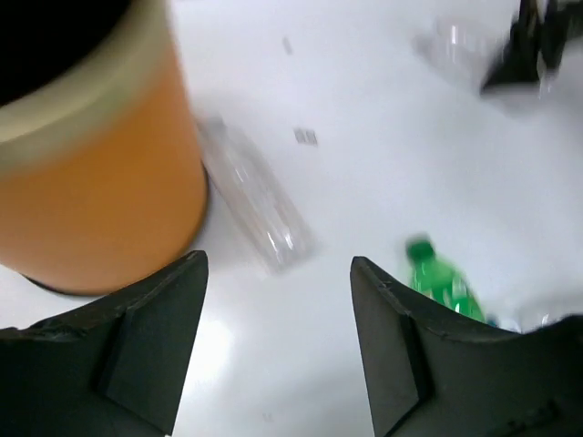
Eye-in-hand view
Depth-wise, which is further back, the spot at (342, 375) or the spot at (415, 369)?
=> Between the spot at (415, 369) and the spot at (342, 375), the one that lies farther from the camera is the spot at (342, 375).
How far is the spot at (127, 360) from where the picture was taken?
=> Relative to the camera, the spot at (127, 360) sits at a depth of 8.2 cm.
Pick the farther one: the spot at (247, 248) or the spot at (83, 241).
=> Of the spot at (247, 248) and the spot at (83, 241), the more remote from the camera is the spot at (247, 248).
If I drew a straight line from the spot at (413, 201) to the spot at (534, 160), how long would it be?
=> The direct distance between the spot at (413, 201) and the spot at (534, 160) works out to 21.5 cm.
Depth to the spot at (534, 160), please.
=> The distance from the camera to the spot at (534, 160) comes out to 52.2 cm.
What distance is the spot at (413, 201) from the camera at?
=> The camera sees the spot at (413, 201) at a depth of 46.9 cm.
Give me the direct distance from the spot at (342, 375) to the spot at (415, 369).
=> From the spot at (342, 375) to the spot at (415, 369) it is 33.4 cm.
